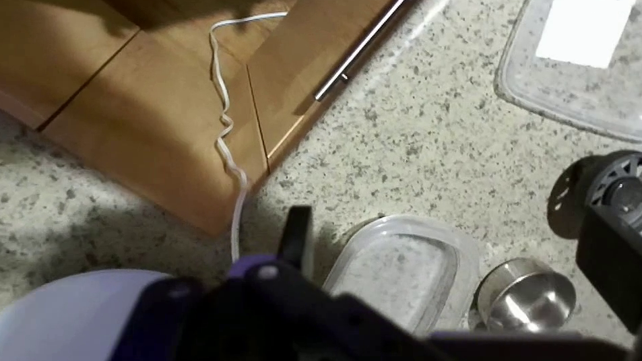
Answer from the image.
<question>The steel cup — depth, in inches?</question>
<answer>~21.8in</answer>
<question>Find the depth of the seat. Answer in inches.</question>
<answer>Not in the image</answer>
